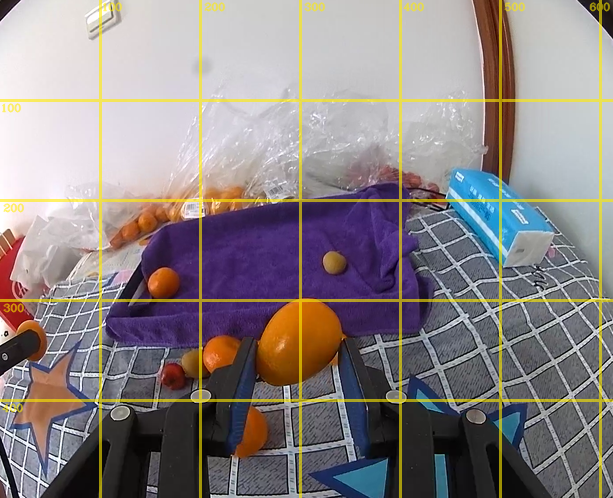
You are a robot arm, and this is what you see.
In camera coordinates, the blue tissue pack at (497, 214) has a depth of 0.26 m.
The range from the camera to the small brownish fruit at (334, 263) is 0.29 m.
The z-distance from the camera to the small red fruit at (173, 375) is 0.20 m.
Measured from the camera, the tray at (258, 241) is 0.37 m away.
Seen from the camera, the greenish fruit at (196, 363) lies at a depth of 0.21 m.
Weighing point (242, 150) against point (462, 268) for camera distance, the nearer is point (462, 268).
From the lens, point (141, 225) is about 0.47 m away.
